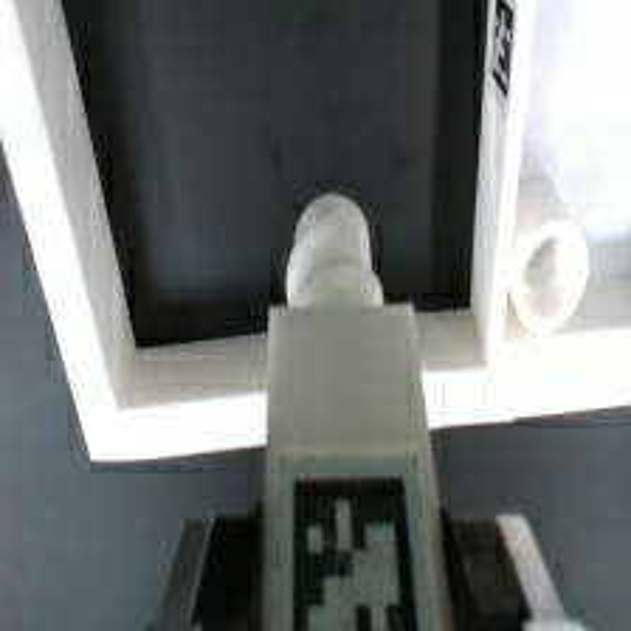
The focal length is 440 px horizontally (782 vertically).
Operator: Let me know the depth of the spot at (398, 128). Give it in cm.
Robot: approximately 21.2 centimeters
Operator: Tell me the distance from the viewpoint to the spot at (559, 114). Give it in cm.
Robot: approximately 20.8 centimeters
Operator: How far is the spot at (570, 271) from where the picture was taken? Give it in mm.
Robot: approximately 208 millimeters
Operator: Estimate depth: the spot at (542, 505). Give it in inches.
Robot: approximately 11.3 inches
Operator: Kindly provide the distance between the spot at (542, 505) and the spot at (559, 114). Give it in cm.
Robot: approximately 15.0 centimeters
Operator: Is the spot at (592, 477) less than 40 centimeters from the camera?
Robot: yes
